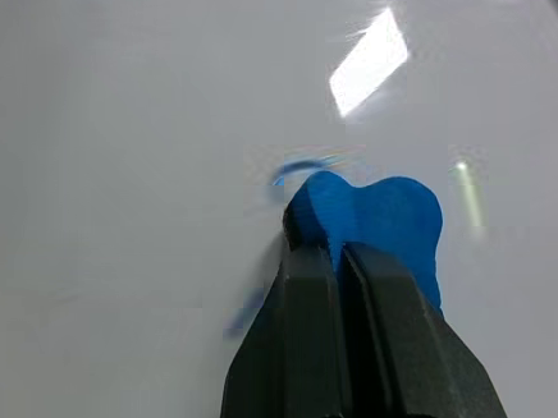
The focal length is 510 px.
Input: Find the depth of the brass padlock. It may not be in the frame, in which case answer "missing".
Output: missing
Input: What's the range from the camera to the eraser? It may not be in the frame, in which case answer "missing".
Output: 10.8 cm
